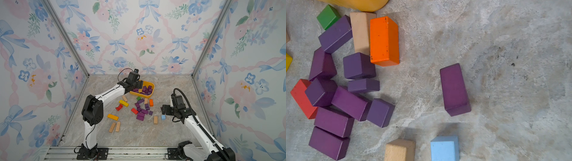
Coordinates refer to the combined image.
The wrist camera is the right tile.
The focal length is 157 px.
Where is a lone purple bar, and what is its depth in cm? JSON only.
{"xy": [454, 89], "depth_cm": 21.4}
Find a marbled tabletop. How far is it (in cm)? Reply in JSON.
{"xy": [550, 38], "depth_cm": 21.4}
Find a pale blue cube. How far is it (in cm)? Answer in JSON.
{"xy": [444, 153], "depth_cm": 20.0}
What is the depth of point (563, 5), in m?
0.21
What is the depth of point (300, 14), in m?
0.32
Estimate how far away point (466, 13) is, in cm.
24.2
